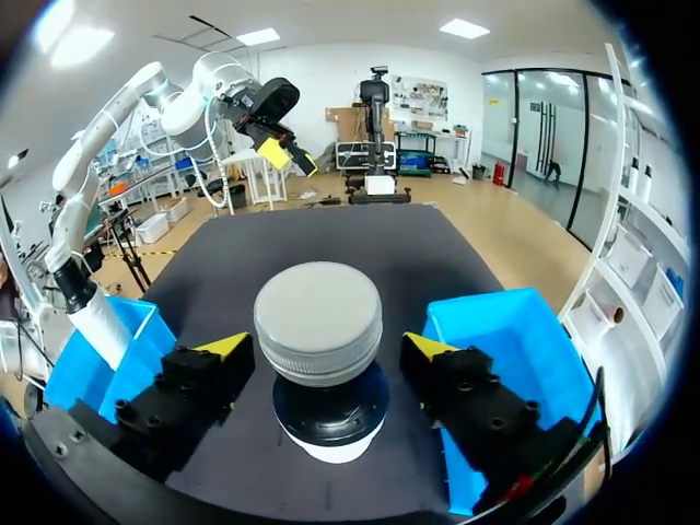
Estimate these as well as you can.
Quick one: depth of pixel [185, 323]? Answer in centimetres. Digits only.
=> 29
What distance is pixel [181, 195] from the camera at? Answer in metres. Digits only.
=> 3.43
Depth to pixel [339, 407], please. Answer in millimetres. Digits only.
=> 84
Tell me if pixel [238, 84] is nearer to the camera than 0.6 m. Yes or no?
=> Yes.
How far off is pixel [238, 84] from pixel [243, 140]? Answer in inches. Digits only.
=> 153
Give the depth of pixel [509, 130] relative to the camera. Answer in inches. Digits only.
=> 107
